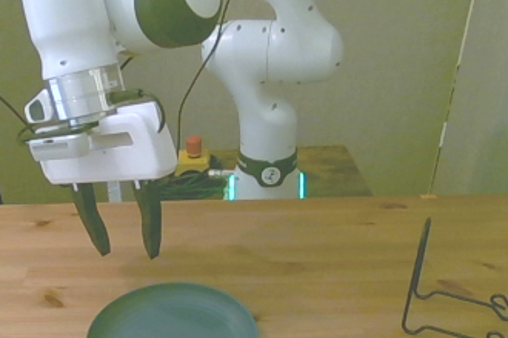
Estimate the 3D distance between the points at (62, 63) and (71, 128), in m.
0.073
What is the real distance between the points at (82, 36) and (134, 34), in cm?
6.2
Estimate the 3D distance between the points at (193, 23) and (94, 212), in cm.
26.1
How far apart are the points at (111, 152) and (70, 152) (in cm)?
7.1
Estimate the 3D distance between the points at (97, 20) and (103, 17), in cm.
1.3
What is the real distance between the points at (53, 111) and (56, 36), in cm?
8.3
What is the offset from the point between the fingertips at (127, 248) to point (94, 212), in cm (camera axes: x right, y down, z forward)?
-4.1, -4.4, 1.0
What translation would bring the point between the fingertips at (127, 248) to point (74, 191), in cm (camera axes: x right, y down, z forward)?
-6.5, -7.1, 0.3
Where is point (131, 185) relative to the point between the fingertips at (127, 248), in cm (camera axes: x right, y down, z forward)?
1.1, -7.2, -6.6
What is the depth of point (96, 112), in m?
0.650
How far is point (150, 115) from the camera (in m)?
0.631
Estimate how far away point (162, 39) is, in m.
0.638
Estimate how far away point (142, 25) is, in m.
0.637
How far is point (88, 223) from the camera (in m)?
0.756
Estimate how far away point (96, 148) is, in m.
0.683
